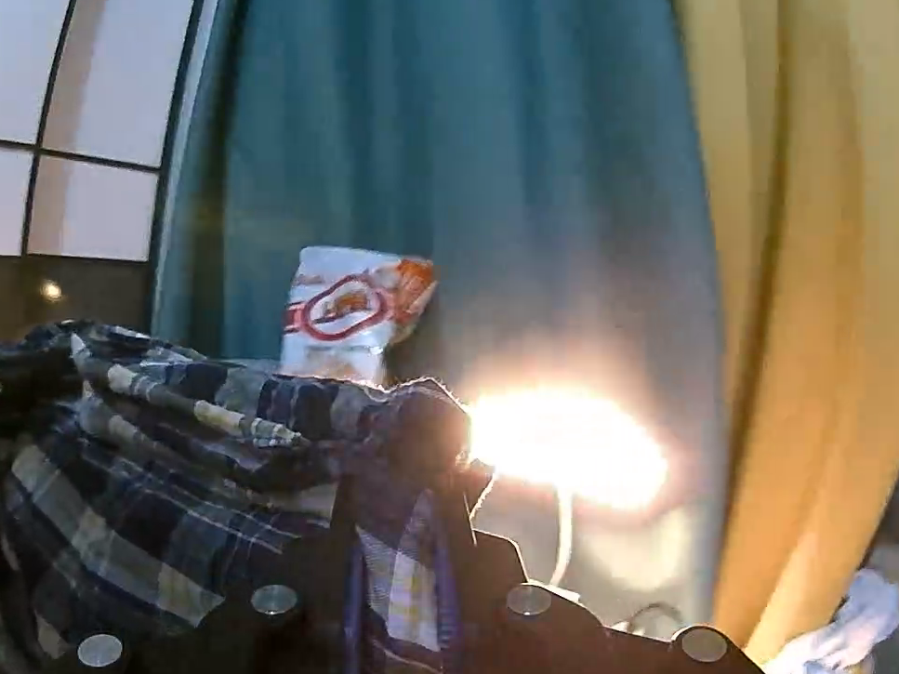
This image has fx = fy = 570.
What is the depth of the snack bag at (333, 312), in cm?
72.5
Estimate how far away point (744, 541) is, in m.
0.44
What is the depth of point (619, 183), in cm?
44.6
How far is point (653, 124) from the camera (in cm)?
40.1
